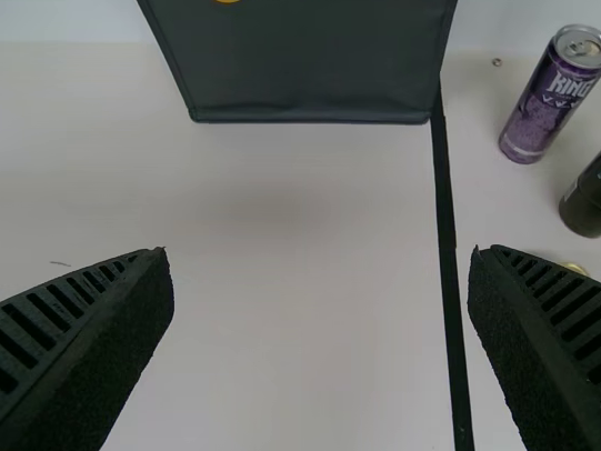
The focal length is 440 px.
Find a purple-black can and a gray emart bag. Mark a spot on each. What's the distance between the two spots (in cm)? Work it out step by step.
Purple-black can: pixel (579, 52), depth ≈ 38.8 cm
Gray emart bag: pixel (266, 42), depth ≈ 42.1 cm
Difference in the image plane ≈ 28.8 cm
Depth difference = 42.1 - 38.8 = 3.3 cm
Total distance = sqrt(difference in the image plane^2 + depth difference^2) = sqrt(28.8^2 + 3.3^2) = 29.0 cm
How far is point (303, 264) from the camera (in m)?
0.457
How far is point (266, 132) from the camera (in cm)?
52.7
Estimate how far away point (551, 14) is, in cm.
54.2
